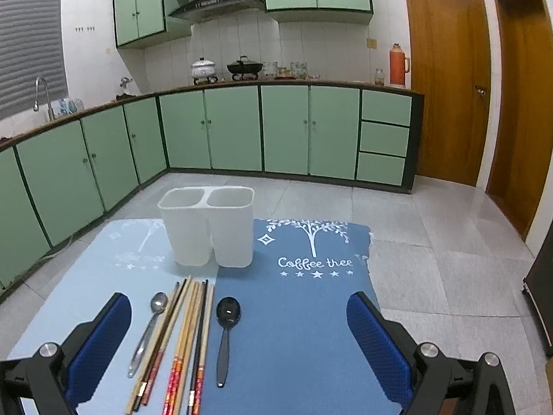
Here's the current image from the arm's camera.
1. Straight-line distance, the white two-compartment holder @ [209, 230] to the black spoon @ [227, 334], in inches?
Estimated: 6.7 inches.
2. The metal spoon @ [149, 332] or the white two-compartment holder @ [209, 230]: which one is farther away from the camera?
The white two-compartment holder is further.
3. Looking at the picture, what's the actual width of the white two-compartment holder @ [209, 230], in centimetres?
The white two-compartment holder @ [209, 230]: about 14.4 centimetres.
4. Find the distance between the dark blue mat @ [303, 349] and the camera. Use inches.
11.9 inches.
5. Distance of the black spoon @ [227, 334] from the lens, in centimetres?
Its depth is about 32.9 centimetres.
